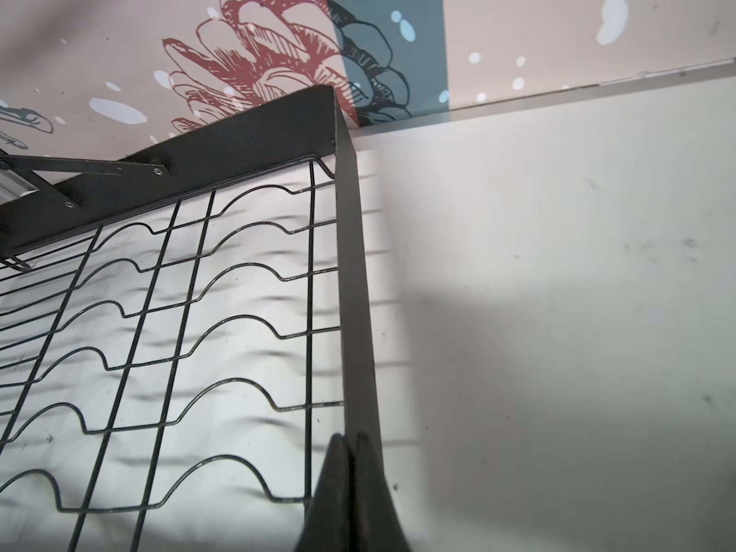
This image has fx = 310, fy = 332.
[request] I need the actual distance from pixel column 231, row 415 to pixel column 8, row 284, not the on-screen one. Measure in centimetres. Return JSON.
[reply] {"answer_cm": 32.7}
[request] Guess how far pixel column 336, row 57 is from the lens. Measure in centimetres. Return JSON.
[reply] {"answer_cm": 27.1}
[request] Estimate the distance from the camera to pixel column 231, row 415. Measure in centimetres. Return JSON.
[reply] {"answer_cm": 17.6}
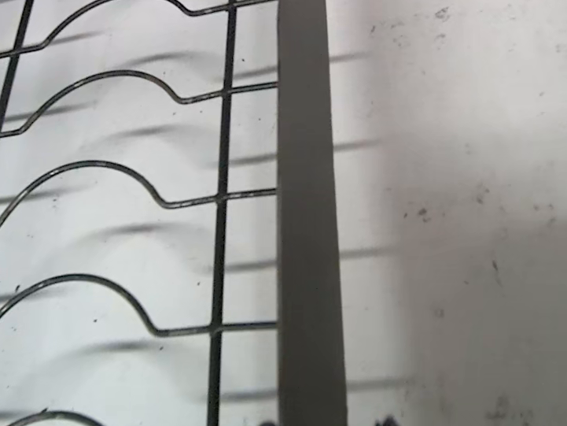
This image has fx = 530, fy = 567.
[request] I need the actual distance from pixel column 473, row 236 to pixel column 192, row 175, not the on-screen one. Measure in centimetres. Return JSON.
[reply] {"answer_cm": 9.8}
[request] Guess how far pixel column 183, row 142 is from the lens. Measure in centimetres. Return JSON.
[reply] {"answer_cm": 19.9}
[request] Estimate the distance from the camera to pixel column 473, row 236. Measure in centimetres. Return JSON.
[reply] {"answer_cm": 16.0}
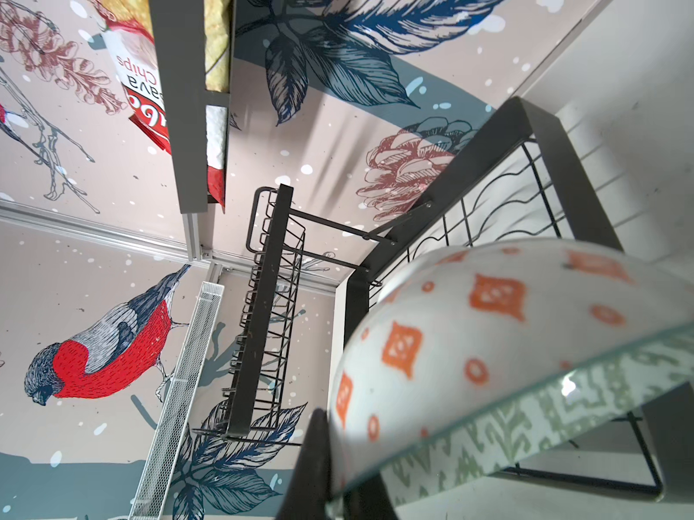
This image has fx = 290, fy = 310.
[request] I need the actual distance from pixel column 473, row 366 to pixel column 5, row 209, not the on-screen one. Measure in centimetres. Return JSON.
[reply] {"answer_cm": 105.2}
[request] Guess how far pixel column 473, row 366 is from the lens. Measure in centimetres. Return JSON.
[reply] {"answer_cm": 5.9}
[request] Estimate the distance from the camera to pixel column 5, row 209. Measure in centimetres. Return JSON.
[reply] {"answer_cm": 66.8}
